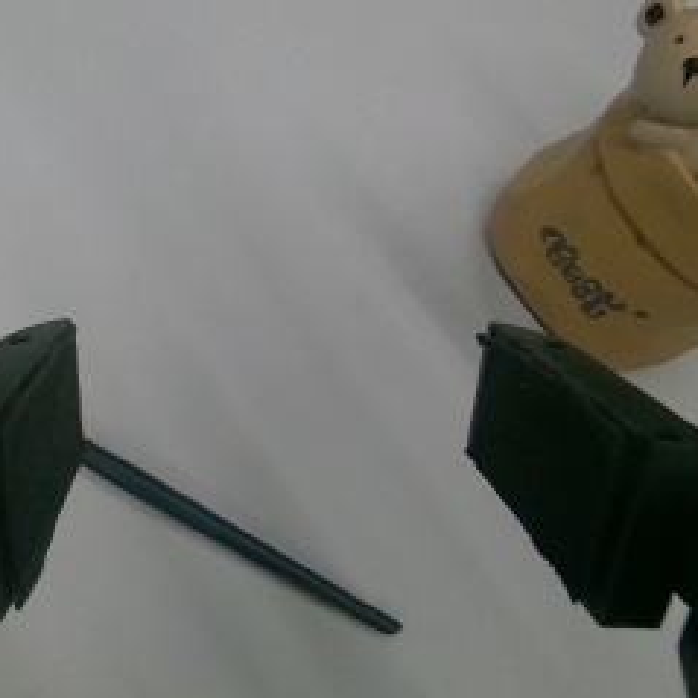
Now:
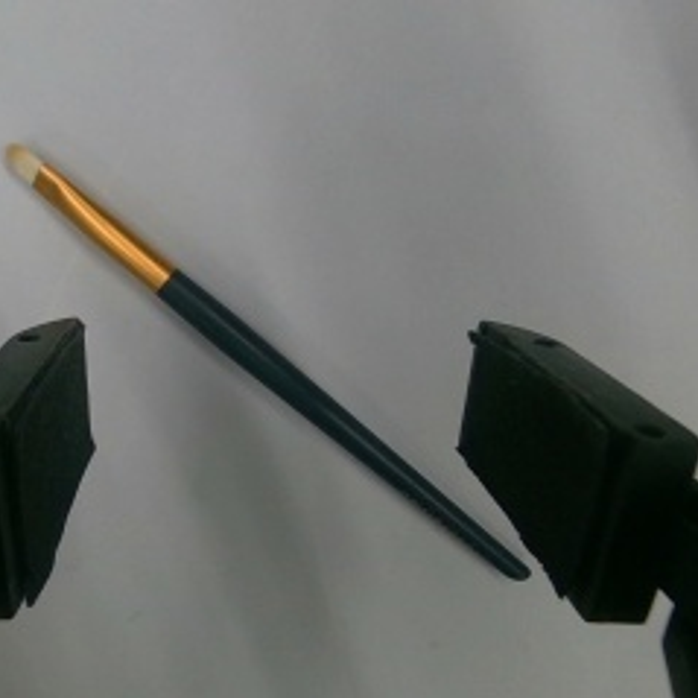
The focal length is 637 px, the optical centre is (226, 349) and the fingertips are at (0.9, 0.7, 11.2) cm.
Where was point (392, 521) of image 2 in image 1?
[280, 604]
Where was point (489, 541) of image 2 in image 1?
[362, 605]
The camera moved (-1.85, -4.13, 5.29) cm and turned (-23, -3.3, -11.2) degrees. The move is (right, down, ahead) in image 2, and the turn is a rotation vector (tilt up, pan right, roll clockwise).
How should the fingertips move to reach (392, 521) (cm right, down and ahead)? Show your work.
In image 1: (280, 604)
Lens distortion: small
With the camera's turn undone = (280, 604) rotated by (23, 3.3, 11.2) degrees = (289, 346)
Disparity in y = 346 − 521 = -175 px
Pixels from centre = 346 − 349 = -3 px
Depth = (focal length × move down − pixels from centre × move ahead) ÷ disparity = (637 × (-4.13) − (-3) × 5.29) ÷ (-175) = (-2630.81 − (-15.87)) ÷ (-175) = -2614.94 ÷ (-175) = 14.9 cm
Right of the camera = (x − centre x) × depth ÷ focal length = (392 − 226) × 14.9 ÷ 637 = 3.9 cm
Down from the camera = (y − centre y) × depth ÷ focal length = (521 − 349) × 14.9 ÷ 637 = 4.0 cm
Offset = (right, down, depth) − fingertips = (3.9, 4.0, 14.9) − (0.9, 0.7, 11.2) = (3.0, 3.3, 3.7) cm
Between the fingers? no
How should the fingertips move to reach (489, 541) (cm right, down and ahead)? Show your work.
In image 1: (362, 605)
Lens distortion: small
With the camera's turn undone = (362, 605) rotated by (23, 3.3, 11.2) degrees = (364, 363)
Disparity in y = 363 − 541 = -178 px
Pixels from centre = 363 − 349 = 14 px
Depth = (focal length × move down − pixels from centre × move ahead) ÷ disparity = (637 × (-4.13) − 14 × 5.29) ÷ (-178) = (-2630.81 − 74.06) ÷ (-178) = -2704.87 ÷ (-178) = 15.2 cm
Right of the camera = (x − centre x) × depth ÷ focal length = (489 − 226) × 15.2 ÷ 637 = 6.3 cm
Down from the camera = (y − centre y) × depth ÷ focal length = (541 − 349) × 15.2 ÷ 637 = 4.6 cm
Offset = (right, down, depth) − fingertips = (6.3, 4.6, 15.2) − (0.9, 0.7, 11.2) = (5.4, 3.9, 4.0) cm
Between the fingers? no
